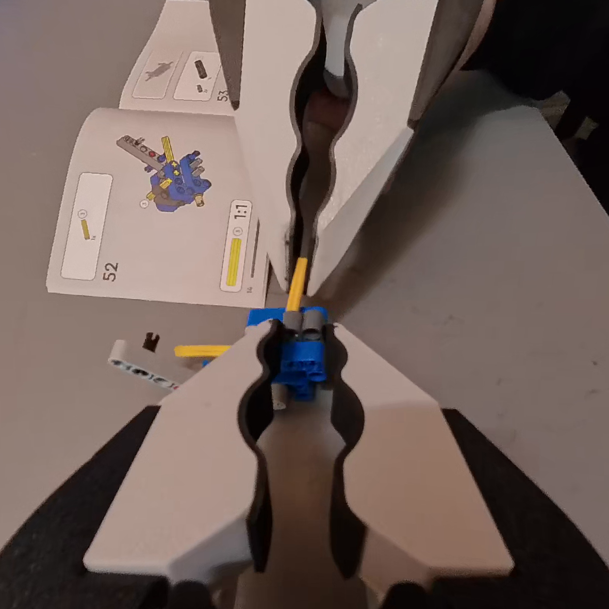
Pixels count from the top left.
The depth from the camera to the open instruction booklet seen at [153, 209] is 21.3 cm.
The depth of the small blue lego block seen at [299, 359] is 14.3 cm.
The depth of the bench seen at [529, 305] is 19.5 cm.
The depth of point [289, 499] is 14.6 cm.
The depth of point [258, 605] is 12.6 cm.
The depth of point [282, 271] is 15.8 cm.
